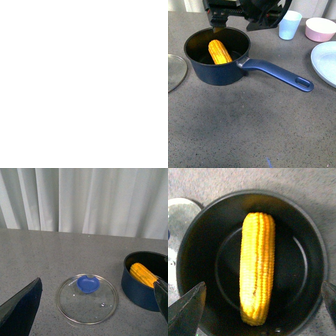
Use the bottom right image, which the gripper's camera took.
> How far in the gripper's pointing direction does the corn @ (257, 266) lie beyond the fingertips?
73 mm
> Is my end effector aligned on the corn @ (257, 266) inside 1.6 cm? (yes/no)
no
